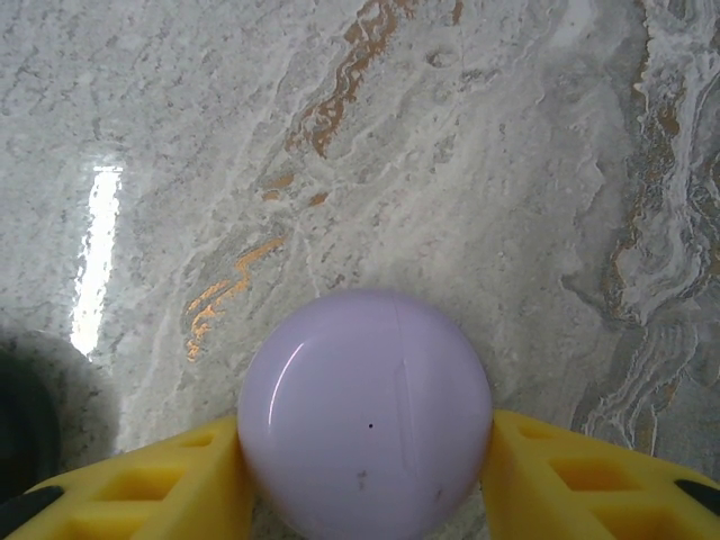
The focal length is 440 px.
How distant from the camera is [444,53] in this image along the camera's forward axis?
10.9 cm

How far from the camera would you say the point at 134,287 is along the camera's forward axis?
9.6cm

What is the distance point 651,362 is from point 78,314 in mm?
133

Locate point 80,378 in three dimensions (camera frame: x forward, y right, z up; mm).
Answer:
(93, -60, -23)

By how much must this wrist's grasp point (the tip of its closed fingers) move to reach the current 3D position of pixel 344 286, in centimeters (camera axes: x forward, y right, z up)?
(0.7, -0.5, 3.2)

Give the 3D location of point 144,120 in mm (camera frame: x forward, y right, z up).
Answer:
(100, -50, 34)

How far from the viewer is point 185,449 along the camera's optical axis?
0.249ft

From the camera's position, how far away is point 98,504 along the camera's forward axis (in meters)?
0.06

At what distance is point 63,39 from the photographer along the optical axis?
0.10 m

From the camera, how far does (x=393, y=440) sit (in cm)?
7.8

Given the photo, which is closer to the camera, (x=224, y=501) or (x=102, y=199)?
(x=224, y=501)

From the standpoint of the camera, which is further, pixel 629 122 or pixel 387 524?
pixel 629 122

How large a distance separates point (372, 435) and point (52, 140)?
94 millimetres

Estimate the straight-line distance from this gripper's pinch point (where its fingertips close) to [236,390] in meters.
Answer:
0.03

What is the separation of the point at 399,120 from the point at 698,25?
87mm

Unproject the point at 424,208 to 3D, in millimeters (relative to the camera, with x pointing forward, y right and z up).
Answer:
(104, 15, 15)

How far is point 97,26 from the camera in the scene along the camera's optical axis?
0.330 feet

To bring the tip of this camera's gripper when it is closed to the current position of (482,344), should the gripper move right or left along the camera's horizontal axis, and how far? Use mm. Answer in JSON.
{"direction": "right", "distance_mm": 27}

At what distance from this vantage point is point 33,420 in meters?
0.08

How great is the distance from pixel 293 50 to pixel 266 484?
0.313 ft

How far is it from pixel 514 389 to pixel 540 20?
0.09m

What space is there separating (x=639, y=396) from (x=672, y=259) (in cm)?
3.5

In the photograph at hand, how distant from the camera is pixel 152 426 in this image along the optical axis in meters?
0.09

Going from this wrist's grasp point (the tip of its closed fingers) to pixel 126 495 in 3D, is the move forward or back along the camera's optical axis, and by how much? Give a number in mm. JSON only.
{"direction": "back", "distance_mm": 23}
